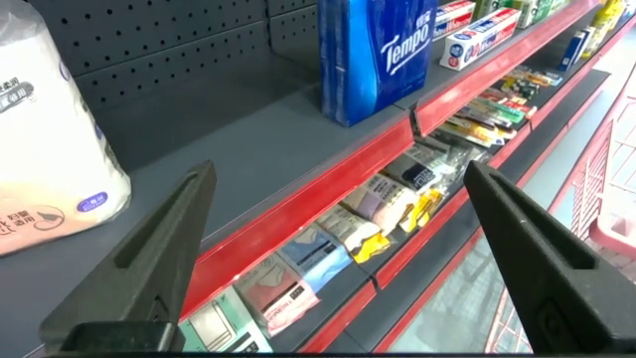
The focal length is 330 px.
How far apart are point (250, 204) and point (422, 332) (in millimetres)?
1080

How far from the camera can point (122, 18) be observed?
43.3 centimetres

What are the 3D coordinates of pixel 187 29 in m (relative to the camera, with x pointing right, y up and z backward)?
(-0.196, 0.235, -0.494)

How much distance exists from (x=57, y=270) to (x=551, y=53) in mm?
1949

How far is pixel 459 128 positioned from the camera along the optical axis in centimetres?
110.3

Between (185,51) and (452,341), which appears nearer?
(185,51)

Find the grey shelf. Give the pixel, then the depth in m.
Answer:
[248, 139], 0.395 m

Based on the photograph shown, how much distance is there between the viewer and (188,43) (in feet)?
1.66

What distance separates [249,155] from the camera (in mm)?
372

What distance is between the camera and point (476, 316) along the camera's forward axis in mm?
1207

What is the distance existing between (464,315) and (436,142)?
2.205 ft

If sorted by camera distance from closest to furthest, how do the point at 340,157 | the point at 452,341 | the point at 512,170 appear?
1. the point at 340,157
2. the point at 452,341
3. the point at 512,170

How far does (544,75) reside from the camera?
139.4 centimetres

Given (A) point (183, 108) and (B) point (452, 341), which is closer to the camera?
(A) point (183, 108)

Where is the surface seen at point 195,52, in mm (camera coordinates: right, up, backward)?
(-193, 210, -517)

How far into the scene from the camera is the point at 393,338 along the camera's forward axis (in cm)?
105.3

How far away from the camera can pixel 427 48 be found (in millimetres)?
428

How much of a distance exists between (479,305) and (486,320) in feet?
0.18

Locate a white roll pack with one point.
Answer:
(50, 129)
